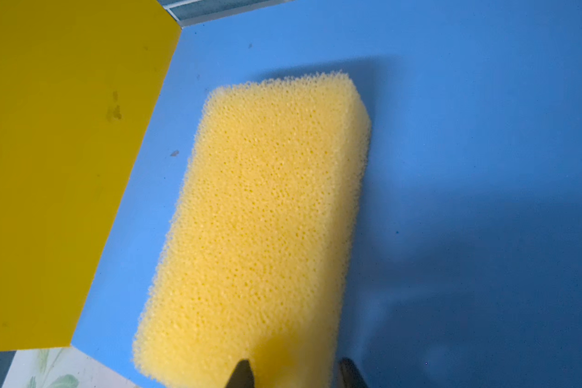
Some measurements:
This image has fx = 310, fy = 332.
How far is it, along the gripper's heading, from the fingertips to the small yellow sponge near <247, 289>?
0.7in
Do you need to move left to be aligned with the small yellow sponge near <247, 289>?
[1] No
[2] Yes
[2]
